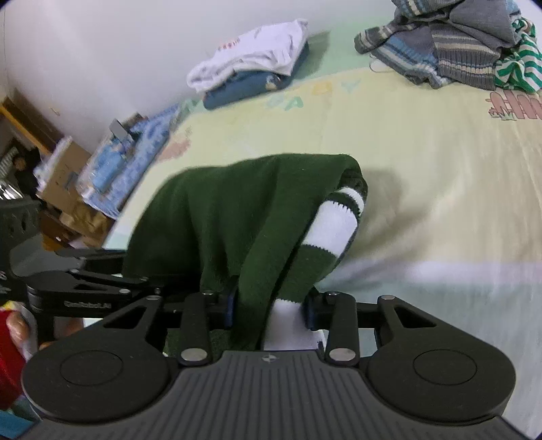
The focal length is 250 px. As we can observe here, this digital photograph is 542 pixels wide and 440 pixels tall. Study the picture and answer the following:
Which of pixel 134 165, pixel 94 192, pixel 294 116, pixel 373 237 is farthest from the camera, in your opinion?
pixel 94 192

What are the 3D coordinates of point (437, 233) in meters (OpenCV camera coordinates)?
(0.126, 0.011, 0.158)

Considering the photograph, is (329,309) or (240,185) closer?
(329,309)

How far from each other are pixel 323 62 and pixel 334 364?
48.6cm

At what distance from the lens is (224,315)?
0.09m

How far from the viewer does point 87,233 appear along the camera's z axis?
45.65 inches

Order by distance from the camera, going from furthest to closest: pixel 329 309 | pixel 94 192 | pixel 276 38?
pixel 94 192 → pixel 276 38 → pixel 329 309

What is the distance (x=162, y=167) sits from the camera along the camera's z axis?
47.6 centimetres

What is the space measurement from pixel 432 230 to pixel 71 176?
1.48 m

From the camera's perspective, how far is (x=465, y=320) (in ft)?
0.38

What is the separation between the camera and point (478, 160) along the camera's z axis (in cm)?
16.2

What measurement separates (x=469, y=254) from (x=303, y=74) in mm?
402

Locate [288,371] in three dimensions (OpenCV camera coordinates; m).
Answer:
(0.004, 0.036, 0.051)

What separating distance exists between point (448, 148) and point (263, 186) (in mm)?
183

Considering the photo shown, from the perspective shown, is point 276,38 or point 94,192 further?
point 94,192

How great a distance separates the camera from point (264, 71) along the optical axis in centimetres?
39.0

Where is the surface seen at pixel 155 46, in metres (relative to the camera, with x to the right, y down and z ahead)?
(-0.378, -0.570, 0.630)

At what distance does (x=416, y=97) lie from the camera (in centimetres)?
24.0

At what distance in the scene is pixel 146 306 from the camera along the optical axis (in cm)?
7.8

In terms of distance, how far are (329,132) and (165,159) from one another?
359mm

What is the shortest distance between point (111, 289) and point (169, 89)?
2.943 ft

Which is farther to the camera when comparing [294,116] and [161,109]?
[161,109]

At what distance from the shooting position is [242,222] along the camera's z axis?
147 mm
